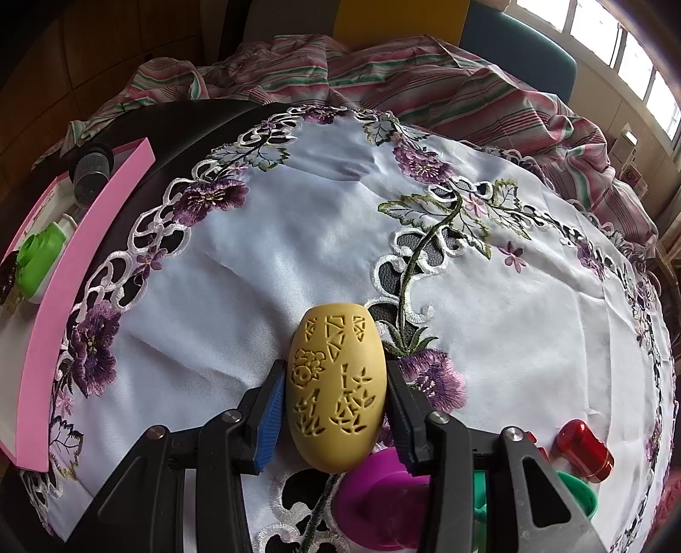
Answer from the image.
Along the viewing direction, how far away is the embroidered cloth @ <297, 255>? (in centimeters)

15.4 cm.

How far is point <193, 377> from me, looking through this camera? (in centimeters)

11.1 cm.

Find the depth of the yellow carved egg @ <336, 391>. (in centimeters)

9.3 cm.

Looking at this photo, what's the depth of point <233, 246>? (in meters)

0.152 m.

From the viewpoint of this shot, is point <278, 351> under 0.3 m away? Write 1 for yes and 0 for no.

1

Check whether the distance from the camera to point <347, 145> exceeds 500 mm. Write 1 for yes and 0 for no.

0

